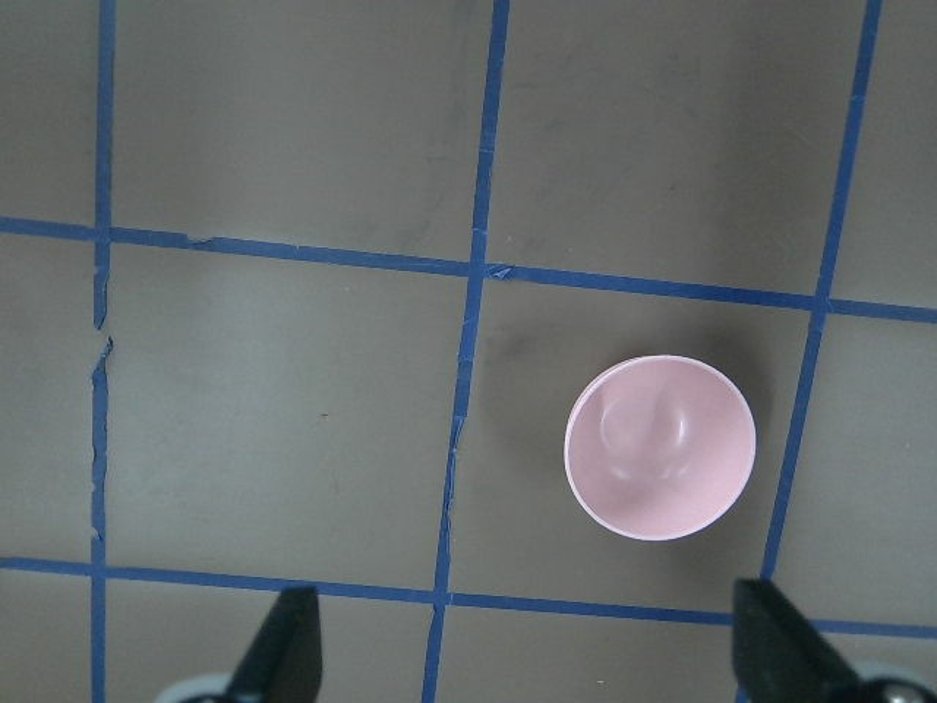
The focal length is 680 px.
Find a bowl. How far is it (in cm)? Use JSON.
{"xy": [662, 428], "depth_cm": 47.3}
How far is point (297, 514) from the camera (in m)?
0.479
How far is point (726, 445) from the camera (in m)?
0.439
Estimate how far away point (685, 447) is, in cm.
46.8
